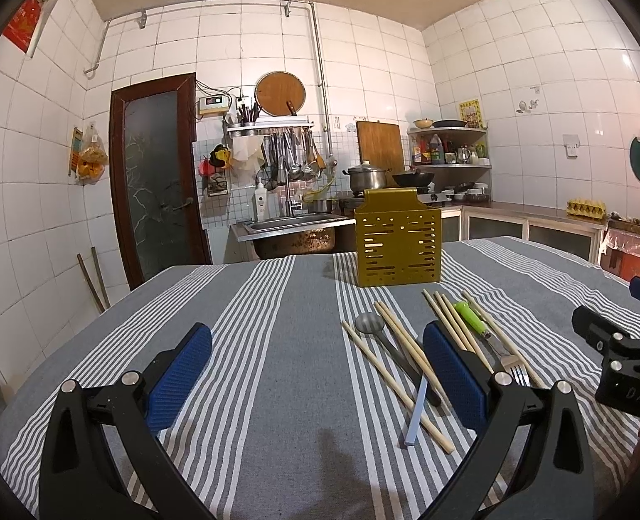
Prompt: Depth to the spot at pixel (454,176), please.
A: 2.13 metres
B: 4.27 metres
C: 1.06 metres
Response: A: 2.13 metres

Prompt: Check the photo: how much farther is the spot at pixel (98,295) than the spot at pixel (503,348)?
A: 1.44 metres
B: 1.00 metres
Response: B: 1.00 metres

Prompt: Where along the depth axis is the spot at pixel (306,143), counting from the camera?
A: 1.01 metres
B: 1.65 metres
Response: B: 1.65 metres

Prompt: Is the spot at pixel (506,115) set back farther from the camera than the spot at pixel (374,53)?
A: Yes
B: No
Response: B: No

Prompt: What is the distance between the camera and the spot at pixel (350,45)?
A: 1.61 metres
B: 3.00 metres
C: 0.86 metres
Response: A: 1.61 metres

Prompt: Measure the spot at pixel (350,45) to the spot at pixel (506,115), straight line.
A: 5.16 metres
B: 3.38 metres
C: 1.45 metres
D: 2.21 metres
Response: C: 1.45 metres

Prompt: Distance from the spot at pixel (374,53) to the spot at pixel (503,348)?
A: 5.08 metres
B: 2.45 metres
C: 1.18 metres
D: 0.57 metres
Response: B: 2.45 metres

